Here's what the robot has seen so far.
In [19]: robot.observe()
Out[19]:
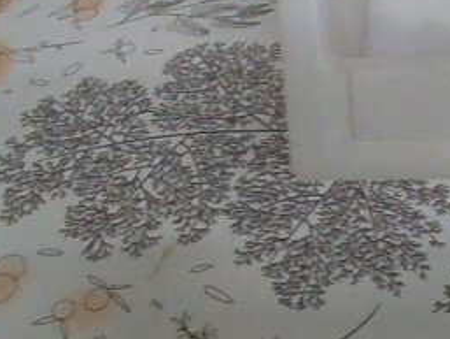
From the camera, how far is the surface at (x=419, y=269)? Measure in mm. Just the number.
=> 170
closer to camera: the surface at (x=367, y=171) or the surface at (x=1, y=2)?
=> surface at (x=367, y=171)
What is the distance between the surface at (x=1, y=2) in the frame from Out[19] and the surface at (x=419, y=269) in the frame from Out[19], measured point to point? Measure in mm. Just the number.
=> 204
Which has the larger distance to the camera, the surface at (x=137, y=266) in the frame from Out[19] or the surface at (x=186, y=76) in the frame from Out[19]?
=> surface at (x=186, y=76) in the frame from Out[19]
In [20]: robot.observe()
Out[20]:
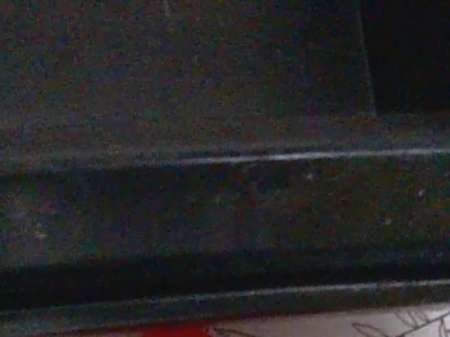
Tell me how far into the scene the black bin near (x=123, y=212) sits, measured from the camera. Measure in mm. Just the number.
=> 60
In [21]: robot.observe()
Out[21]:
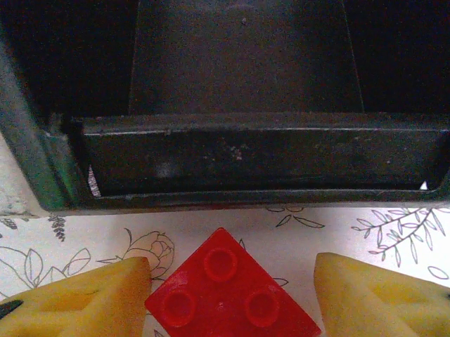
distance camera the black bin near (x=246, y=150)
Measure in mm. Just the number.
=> 66
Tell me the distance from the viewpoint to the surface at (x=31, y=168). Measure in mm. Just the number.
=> 62
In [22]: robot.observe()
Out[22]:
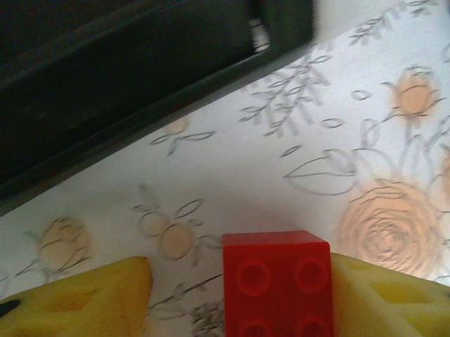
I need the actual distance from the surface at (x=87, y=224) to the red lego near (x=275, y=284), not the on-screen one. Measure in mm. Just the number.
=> 67
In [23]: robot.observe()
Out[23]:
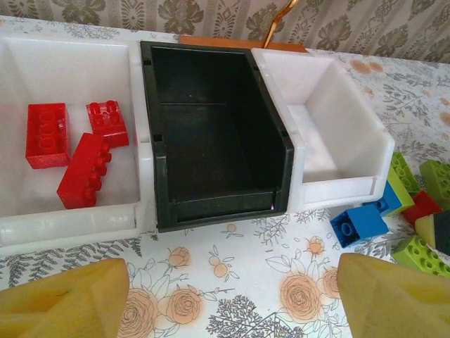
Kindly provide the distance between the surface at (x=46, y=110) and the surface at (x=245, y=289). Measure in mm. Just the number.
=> 254
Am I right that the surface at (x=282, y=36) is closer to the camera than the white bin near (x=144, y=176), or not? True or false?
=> false
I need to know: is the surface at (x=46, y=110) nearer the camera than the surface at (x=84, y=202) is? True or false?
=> false
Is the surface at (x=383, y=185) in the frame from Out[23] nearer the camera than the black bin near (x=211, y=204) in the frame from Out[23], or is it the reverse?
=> black bin near (x=211, y=204) in the frame from Out[23]
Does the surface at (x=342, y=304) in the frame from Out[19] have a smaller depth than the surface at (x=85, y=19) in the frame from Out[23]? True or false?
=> true
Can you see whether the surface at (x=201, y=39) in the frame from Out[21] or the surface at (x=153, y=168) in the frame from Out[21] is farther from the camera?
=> surface at (x=201, y=39) in the frame from Out[21]
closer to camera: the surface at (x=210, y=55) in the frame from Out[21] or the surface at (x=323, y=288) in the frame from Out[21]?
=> surface at (x=323, y=288) in the frame from Out[21]
